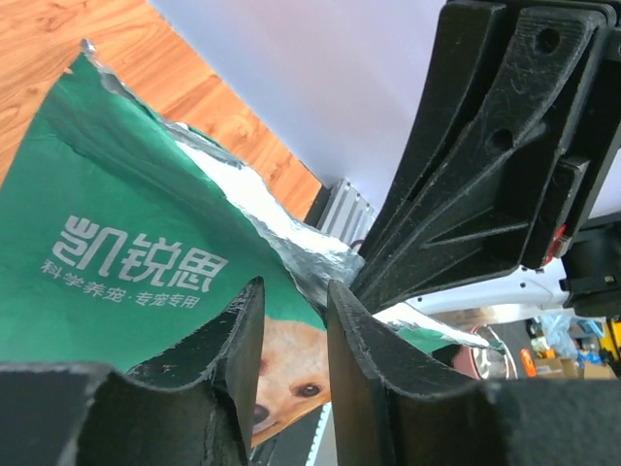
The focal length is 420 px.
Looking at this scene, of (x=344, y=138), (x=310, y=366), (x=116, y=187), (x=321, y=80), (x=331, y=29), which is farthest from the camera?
(x=344, y=138)

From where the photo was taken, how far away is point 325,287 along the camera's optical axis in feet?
0.487

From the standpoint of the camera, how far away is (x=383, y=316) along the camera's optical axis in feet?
0.546

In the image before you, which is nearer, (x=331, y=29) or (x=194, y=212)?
(x=194, y=212)

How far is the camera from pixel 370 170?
785 mm

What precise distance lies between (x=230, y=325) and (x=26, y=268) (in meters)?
0.093

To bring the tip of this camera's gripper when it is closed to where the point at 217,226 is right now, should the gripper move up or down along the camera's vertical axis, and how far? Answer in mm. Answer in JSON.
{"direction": "up", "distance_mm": 21}

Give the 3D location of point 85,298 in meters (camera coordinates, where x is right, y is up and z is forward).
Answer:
(-0.083, -0.024, 0.152)

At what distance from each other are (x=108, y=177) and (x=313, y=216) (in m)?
0.601

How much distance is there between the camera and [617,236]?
441mm

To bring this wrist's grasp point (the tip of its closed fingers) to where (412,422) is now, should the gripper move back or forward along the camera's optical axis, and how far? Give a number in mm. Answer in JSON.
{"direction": "back", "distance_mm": 103}

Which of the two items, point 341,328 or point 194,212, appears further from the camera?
point 194,212

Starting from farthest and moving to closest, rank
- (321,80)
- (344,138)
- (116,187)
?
(344,138) → (321,80) → (116,187)

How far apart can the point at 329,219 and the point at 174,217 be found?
1.977ft

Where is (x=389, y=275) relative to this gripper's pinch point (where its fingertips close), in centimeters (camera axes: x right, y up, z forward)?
(3.5, 0.3, 0.8)

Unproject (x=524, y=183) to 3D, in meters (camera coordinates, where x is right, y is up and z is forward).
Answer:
(0.082, 0.019, 0.163)

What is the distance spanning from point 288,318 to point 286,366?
3.9 centimetres

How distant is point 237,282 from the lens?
0.161m

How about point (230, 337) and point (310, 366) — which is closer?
point (230, 337)

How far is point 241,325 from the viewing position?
0.098m

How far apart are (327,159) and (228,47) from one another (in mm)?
262

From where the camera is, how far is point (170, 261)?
0.500 ft

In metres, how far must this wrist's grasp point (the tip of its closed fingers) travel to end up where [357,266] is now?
0.026

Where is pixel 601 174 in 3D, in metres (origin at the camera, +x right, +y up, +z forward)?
(0.111, 0.022, 0.162)

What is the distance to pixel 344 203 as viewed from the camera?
79.2 centimetres

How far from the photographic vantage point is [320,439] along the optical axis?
0.550 metres

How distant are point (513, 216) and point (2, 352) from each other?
20.7 centimetres
